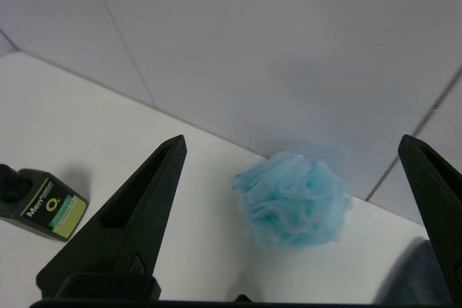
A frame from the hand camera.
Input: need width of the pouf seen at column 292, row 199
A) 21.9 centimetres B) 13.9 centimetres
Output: B
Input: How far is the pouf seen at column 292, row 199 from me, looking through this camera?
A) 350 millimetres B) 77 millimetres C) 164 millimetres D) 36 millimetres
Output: A
